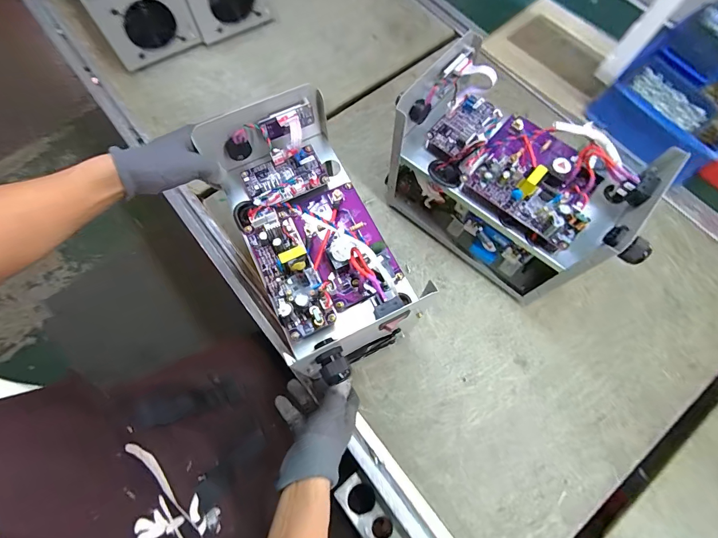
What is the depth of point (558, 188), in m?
0.42
